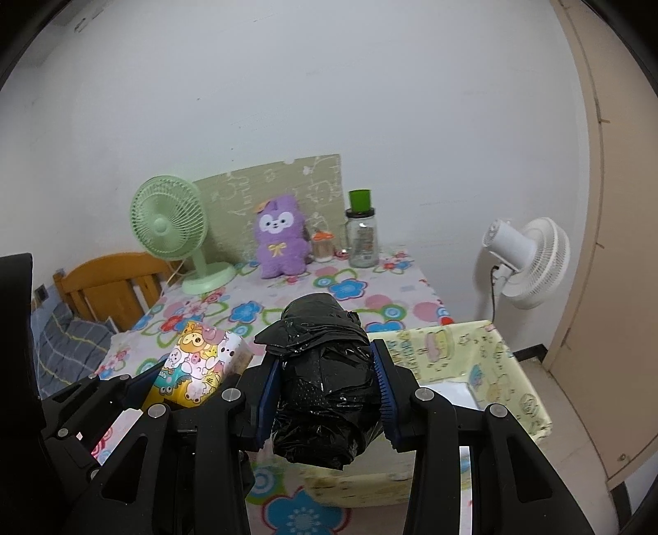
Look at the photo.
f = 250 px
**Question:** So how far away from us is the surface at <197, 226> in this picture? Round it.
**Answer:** 52 centimetres

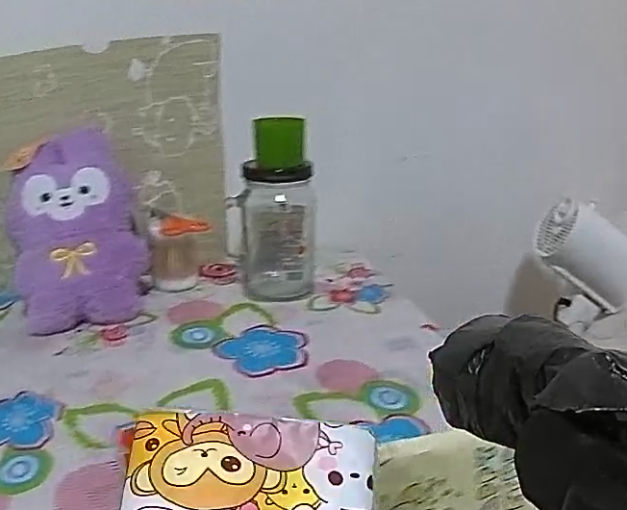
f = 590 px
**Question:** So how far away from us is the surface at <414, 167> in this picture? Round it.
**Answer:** 79 centimetres

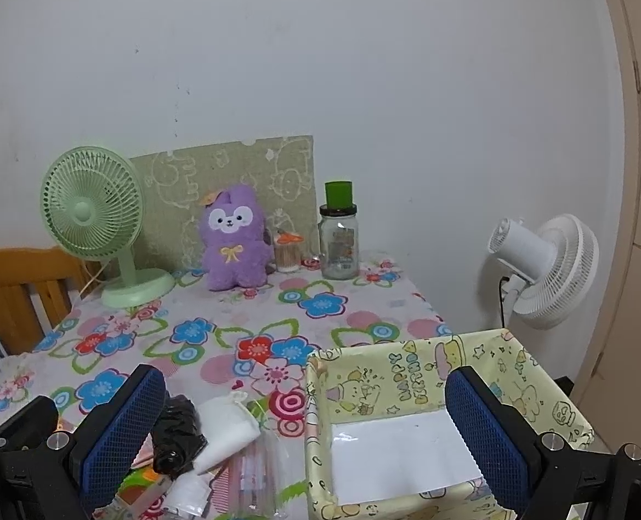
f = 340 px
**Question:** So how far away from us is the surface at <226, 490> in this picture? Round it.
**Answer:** 24 centimetres

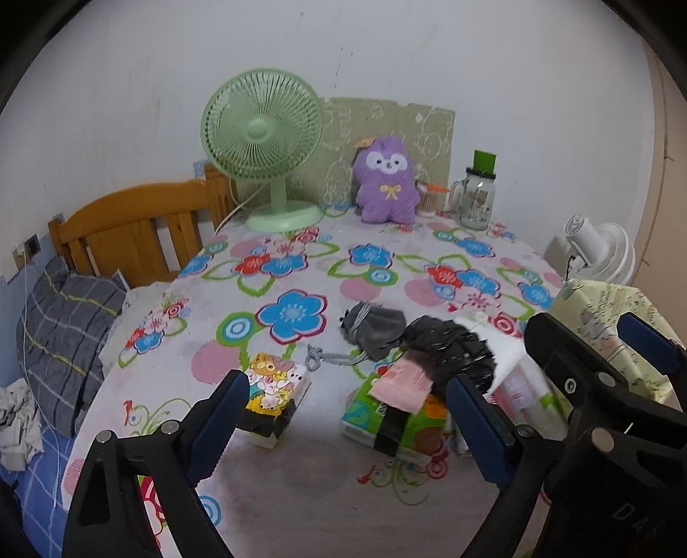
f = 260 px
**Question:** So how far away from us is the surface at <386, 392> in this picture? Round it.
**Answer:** 18 centimetres

